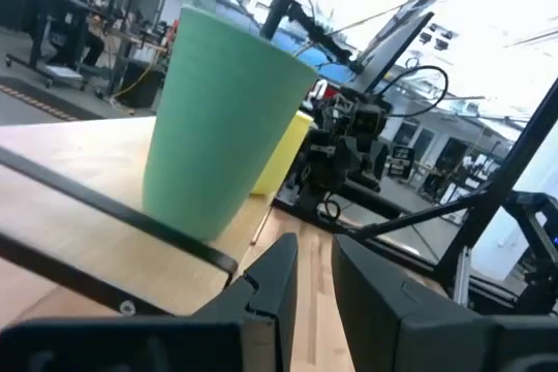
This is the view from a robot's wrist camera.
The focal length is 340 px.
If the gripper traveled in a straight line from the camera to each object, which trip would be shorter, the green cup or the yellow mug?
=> the green cup
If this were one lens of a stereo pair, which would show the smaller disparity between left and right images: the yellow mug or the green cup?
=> the yellow mug
